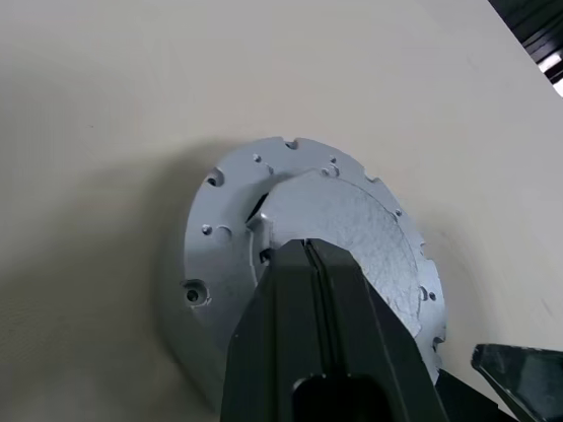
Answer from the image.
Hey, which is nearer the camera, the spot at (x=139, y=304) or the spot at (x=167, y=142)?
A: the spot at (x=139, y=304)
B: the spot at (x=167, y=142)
A
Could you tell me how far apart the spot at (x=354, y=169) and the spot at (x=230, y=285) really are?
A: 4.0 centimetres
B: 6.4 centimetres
B
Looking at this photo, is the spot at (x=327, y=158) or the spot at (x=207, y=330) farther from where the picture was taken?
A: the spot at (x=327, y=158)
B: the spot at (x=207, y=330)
A
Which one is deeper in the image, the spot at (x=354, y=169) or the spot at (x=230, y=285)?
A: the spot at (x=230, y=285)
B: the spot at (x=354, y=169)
B
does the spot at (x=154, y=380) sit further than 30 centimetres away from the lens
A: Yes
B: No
B
